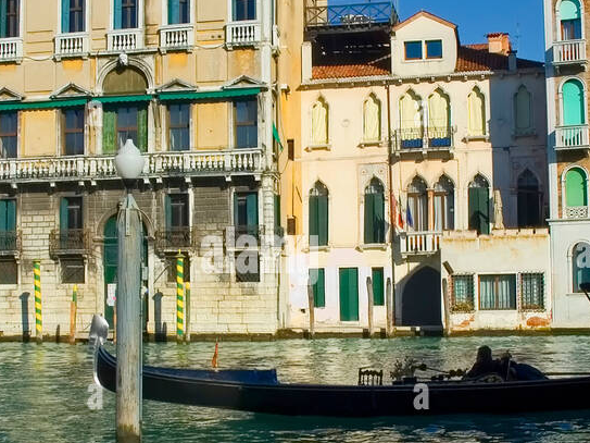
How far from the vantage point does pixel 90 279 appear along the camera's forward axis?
3489 cm

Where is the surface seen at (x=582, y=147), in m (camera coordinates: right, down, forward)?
(8.86, -2.25, 34.31)

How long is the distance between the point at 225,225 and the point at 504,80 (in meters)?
10.3

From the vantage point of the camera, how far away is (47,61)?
36.1 metres

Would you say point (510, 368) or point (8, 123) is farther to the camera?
point (8, 123)

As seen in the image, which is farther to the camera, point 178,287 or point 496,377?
point 178,287

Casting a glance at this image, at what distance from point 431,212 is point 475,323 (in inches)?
183

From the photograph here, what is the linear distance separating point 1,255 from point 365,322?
12.0 meters

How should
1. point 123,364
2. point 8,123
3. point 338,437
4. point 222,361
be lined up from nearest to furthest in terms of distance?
point 123,364 < point 338,437 < point 222,361 < point 8,123

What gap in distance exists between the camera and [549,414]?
1286 cm

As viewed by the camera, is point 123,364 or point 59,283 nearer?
point 123,364

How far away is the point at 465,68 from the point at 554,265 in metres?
7.36

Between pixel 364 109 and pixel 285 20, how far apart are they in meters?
3.96

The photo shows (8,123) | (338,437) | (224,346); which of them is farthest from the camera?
(8,123)

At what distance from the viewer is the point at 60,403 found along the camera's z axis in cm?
1554

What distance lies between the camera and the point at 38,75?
36075 millimetres

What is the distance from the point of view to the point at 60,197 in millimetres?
35472

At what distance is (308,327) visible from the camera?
3506 cm

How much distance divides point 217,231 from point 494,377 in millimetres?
22089

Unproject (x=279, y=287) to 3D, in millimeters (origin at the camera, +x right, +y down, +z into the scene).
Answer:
(-491, 2109, 34631)

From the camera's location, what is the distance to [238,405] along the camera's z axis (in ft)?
41.9

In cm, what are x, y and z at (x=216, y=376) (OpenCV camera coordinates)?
(-95, 186, 1307)

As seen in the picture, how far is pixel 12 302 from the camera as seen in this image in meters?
35.2
